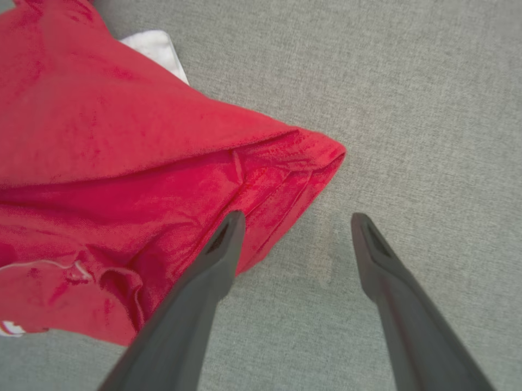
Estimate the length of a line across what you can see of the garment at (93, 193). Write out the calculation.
Real size ≈ 15.6 cm
Opposite edges: (19, 325), (165, 69)
Apparent size = sqrt((165 - 19)^2 + (325 - 69)^2) = 295 px
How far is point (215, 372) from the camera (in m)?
0.163
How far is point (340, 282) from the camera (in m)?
0.159
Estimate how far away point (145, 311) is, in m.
0.139
